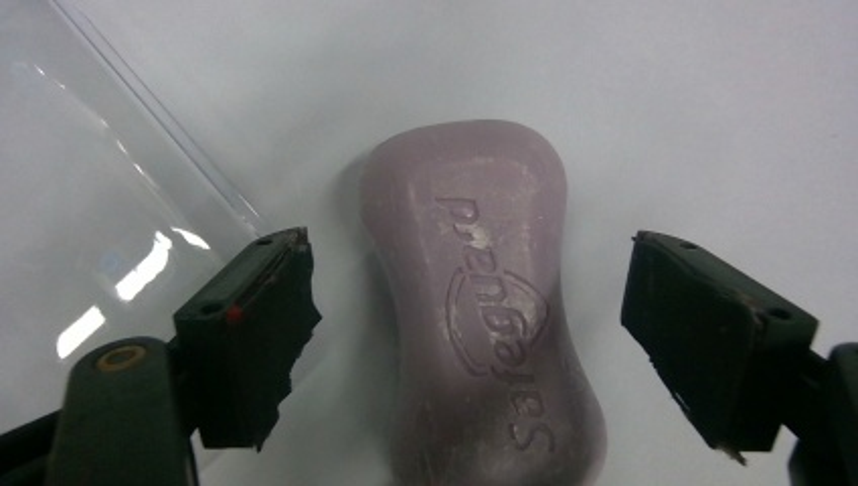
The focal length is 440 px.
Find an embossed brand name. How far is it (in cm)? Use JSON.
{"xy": [492, 298], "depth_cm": 9.4}
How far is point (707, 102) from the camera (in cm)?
13.7
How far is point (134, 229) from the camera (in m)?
0.122
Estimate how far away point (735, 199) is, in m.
0.134
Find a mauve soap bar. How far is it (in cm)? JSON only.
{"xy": [498, 424], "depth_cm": 9.1}
